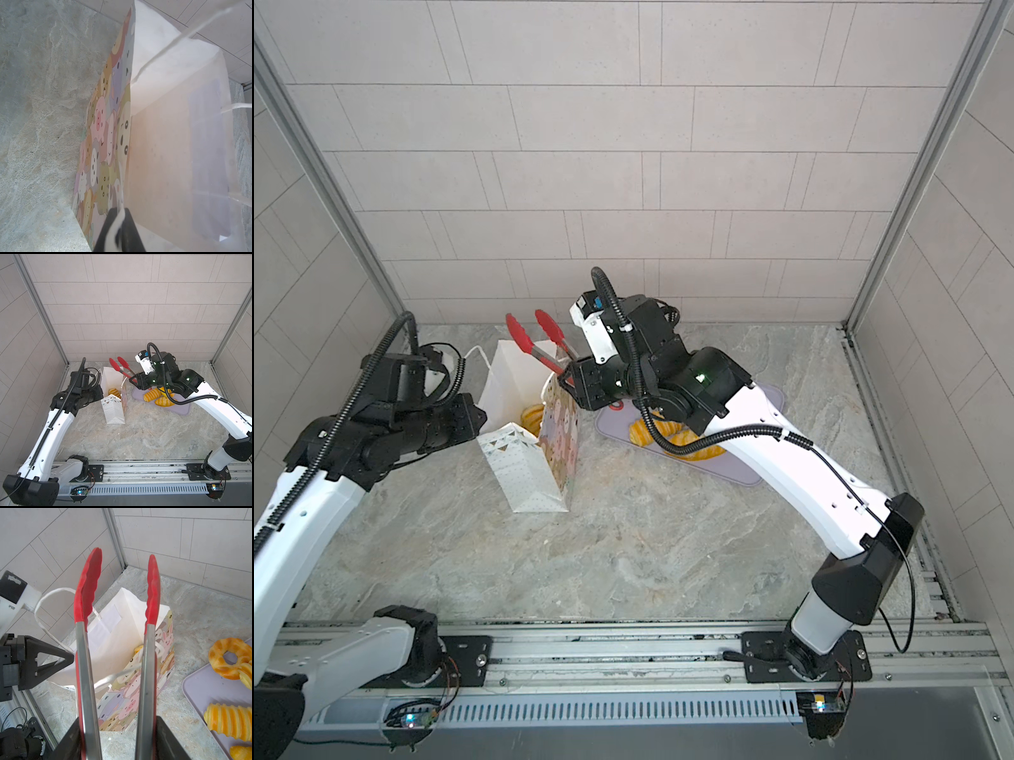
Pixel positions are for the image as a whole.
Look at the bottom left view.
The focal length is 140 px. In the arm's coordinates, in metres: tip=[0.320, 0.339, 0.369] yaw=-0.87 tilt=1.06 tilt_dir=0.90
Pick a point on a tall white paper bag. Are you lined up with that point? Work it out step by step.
Tall white paper bag: at (115, 639)
Going straight down, the gripper lands at: (160, 735)
Offset right in the image ≈ -0.056 m
Offset up in the image ≈ 0.170 m
Image right, in the arm's axes = (cos(yaw), sin(yaw)) = (cos(-0.87), sin(-0.87)) = (0.645, -0.764)
Image up, in the arm's axes = (-sin(yaw), cos(yaw)) = (0.764, 0.645)
Move = offset right × image right + offset up × image up = -0.056 × (0.645, -0.764) + 0.170 × (0.764, 0.645) = (0.094, 0.152) m
Goal = tip + move = (0.320, 0.339) + (0.094, 0.152) = (0.414, 0.491) m
Length of the move = √(0.094² + 0.152²) = 0.179 m
Lined up (within 0.02 m)? 0.179 ≥ 0.02, so no
